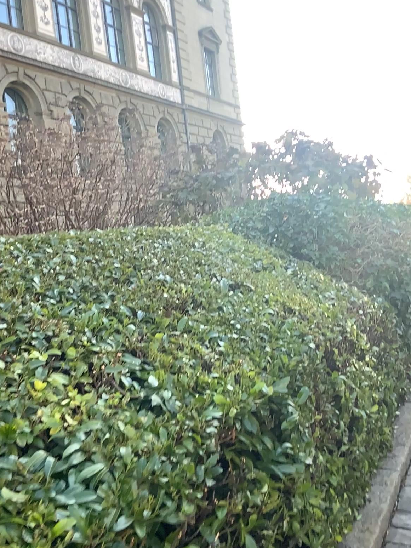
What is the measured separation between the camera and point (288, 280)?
11.3 feet

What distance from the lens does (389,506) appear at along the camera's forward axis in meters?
2.95

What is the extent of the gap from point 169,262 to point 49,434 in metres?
1.77

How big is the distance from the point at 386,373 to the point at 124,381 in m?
2.48

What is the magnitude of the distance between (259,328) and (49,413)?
4.03 feet

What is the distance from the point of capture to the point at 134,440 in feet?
5.01

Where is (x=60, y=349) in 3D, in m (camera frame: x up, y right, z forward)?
(-0.25, -0.48, 1.89)

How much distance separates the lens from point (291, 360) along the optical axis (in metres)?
2.44

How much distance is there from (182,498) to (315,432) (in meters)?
1.18

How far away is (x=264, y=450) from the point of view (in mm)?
2070

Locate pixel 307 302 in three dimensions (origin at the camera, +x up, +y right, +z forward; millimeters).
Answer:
(-160, 581, 3227)

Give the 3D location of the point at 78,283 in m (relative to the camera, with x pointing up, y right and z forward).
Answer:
(-0.04, -0.55, 2.47)

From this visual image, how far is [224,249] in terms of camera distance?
12.0 ft

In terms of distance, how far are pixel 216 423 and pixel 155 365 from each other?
0.29m

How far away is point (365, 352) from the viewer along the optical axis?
3428 millimetres

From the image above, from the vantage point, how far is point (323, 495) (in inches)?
103

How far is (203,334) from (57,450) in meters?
0.99

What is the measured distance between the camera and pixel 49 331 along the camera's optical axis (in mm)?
1954
